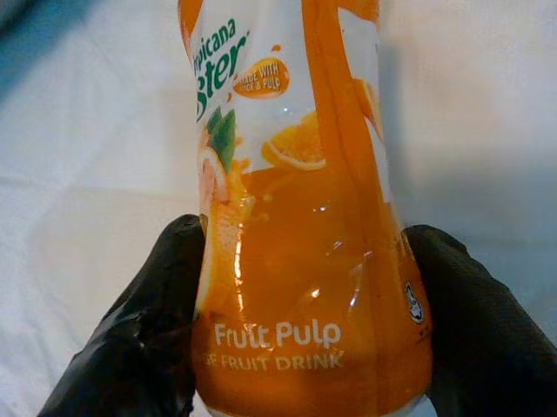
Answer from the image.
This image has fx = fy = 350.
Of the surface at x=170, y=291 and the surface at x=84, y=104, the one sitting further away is the surface at x=84, y=104.
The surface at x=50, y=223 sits 0.148 metres from the camera.
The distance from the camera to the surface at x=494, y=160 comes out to 0.107 metres.
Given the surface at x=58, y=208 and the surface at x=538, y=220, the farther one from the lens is the surface at x=58, y=208.
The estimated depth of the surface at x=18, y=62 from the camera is 0.159 metres.
